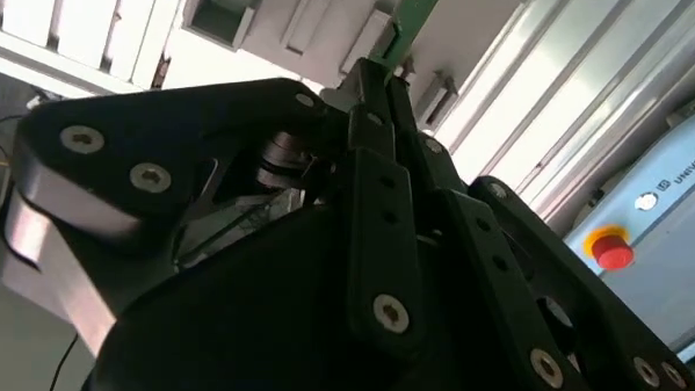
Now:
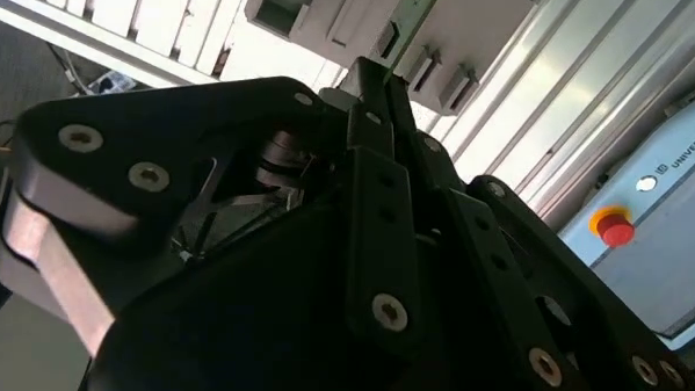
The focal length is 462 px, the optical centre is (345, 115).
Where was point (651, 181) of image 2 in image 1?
[651, 198]
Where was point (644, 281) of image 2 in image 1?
[641, 301]
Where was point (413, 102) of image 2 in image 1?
hidden
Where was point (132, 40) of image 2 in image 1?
[53, 49]
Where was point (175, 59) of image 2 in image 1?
[107, 72]
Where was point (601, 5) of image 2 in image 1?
[596, 2]
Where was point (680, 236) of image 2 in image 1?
[681, 254]
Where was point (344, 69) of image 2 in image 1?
[304, 78]
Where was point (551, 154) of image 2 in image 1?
[540, 168]
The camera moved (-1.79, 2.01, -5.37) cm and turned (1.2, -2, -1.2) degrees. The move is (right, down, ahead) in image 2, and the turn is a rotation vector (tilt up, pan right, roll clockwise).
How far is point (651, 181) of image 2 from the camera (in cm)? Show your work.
Match in image 1: (651, 198)
Lens distortion: small
Without the rotation = (651, 198) rotated by (-1.2, 2, 1.2) degrees = (674, 217)
Shift in y = 217 − 181 = 36 px
Pixels from centre = 217 − 115 = 102 px
Depth = (focal length × move down − pixels from centre × move ahead) / shift = (462 × 2.01 − 102 × (-5.37)) / 36 = (928.62 − (-547.74)) / 36 = 1476.36 / 36 = 41.0 cm
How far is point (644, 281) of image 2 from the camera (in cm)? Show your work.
Match in image 1: (641, 301)
Lens distortion: small
Without the rotation = (641, 301) rotated by (-1.2, 2, 1.2) degrees = (663, 323)
Shift in y = 323 − 281 = 42 px
Pixels from centre = 323 − 115 = 208 px
Depth = (focal length × move down − pixels from centre × move ahead) / shift = (462 × 2.01 − 208 × (-5.37)) / 42 = (928.62 − (-1116.96)) / 42 = 2045.58 / 42 = 48.7 cm
